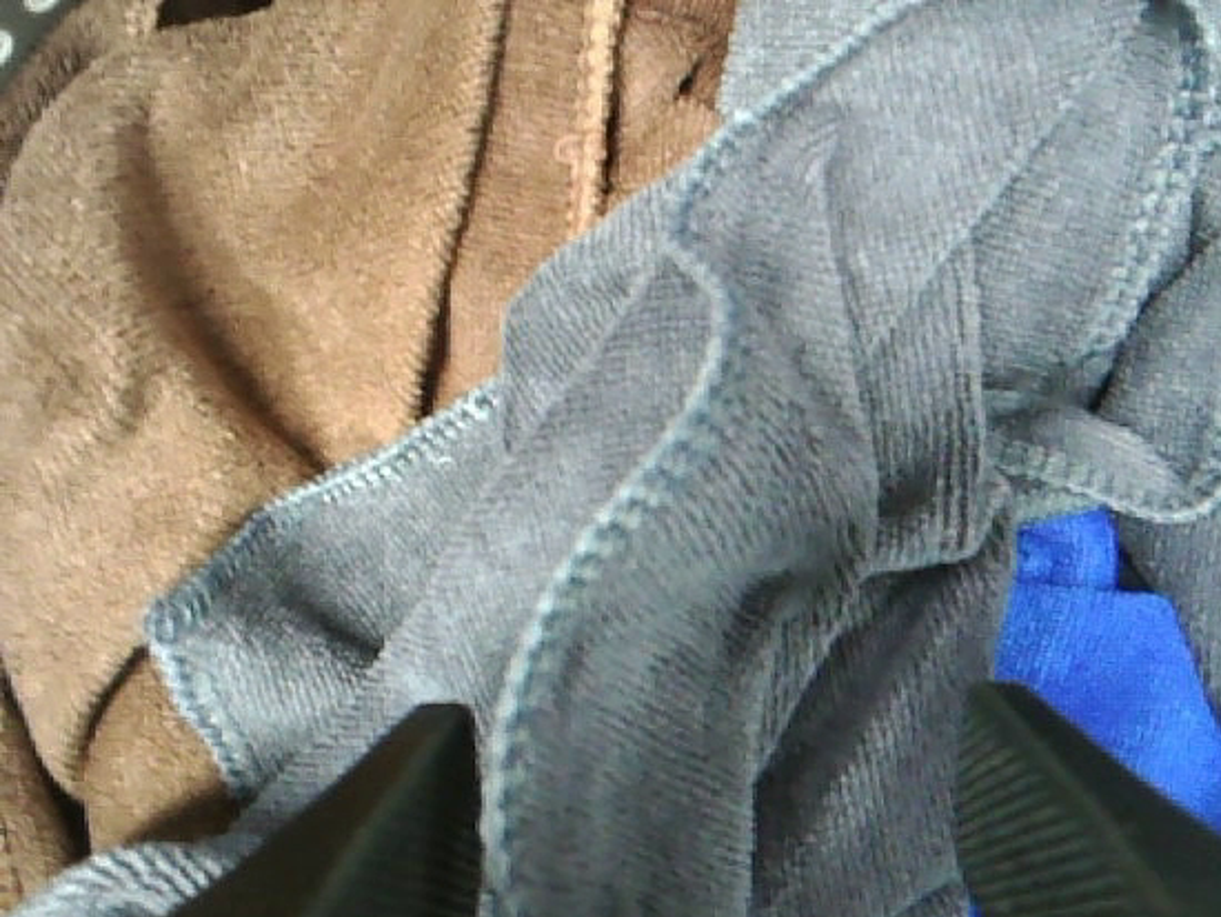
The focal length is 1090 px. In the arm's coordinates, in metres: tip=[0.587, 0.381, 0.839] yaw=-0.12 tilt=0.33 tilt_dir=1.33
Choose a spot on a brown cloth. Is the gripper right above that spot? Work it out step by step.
Brown cloth: at (258, 205)
Going straight down, the gripper lands at: (700, 749)
Offset right in the picture: about -0.063 m
Offset up in the picture: about 0.069 m
Picture right, in the arm's axes = (cos(yaw), sin(yaw)) = (cos(-0.12), sin(-0.12)) = (0.993, -0.120)
Picture up, in the arm's axes = (-sin(yaw), cos(yaw)) = (0.120, 0.993)
Move = offset right * picture right + offset up * picture up = -0.063 * (0.993, -0.120) + 0.069 * (0.120, 0.993) = (-0.054, 0.076) m
Target = tip + move = (0.587, 0.381) + (-0.054, 0.076) = (0.533, 0.457) m
Distance to move = sqrt((-0.054)^2 + 0.076^2) = 0.093 m
Lined up (within 0.02 m)? 0.093 >= 0.02, so no
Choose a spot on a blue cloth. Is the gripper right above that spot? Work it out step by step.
Blue cloth: at (1102, 649)
Going straight down, the gripper lands at: (700, 749)
Offset right in the picture: about 0.065 m
Offset up in the picture: about 0.005 m
Picture right, in the arm's axes = (cos(yaw), sin(yaw)) = (cos(-0.12), sin(-0.12)) = (0.993, -0.120)
Picture up, in the arm's axes = (-sin(yaw), cos(yaw)) = (0.120, 0.993)
Move = offset right * picture right + offset up * picture up = 0.065 * (0.993, -0.120) + 0.005 * (0.120, 0.993) = (0.065, -0.003) m
Target = tip + move = (0.587, 0.381) + (0.065, -0.003) = (0.652, 0.378) m
Distance to move = sqrt(0.065^2 + (-0.003)^2) = 0.065 m
Lined up (within 0.02 m)? 0.065 >= 0.02, so no
